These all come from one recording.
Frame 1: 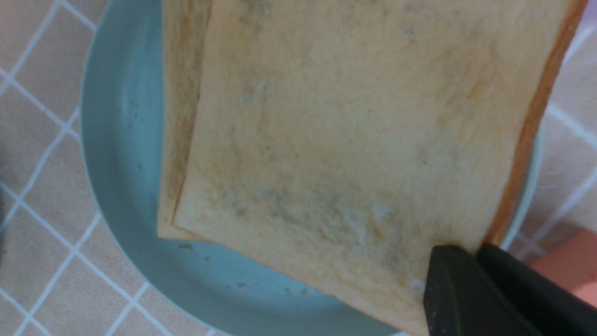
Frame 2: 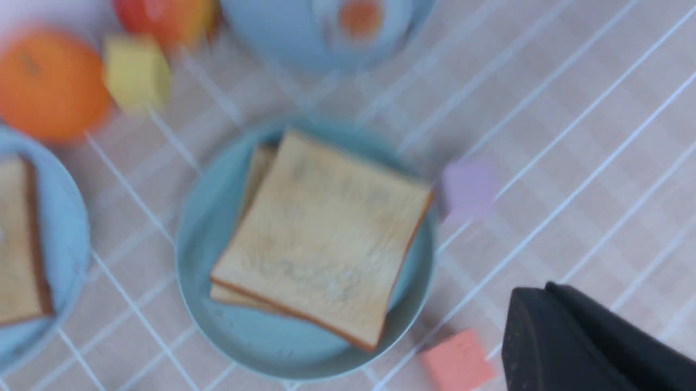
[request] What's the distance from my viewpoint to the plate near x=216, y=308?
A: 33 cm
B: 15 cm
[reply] A
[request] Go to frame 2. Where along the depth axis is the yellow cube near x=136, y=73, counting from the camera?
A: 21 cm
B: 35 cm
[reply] B
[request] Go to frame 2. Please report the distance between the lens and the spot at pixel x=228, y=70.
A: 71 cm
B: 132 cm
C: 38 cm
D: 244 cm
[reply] C
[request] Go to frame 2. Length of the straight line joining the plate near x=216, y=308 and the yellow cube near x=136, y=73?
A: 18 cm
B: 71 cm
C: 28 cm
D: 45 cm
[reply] A
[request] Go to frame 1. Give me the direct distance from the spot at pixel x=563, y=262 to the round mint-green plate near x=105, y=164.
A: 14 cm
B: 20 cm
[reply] B
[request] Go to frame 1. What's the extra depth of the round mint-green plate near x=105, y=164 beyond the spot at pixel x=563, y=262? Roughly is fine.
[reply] 3 cm.
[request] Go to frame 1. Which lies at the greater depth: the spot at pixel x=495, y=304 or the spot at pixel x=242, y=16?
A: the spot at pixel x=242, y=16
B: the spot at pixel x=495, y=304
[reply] A
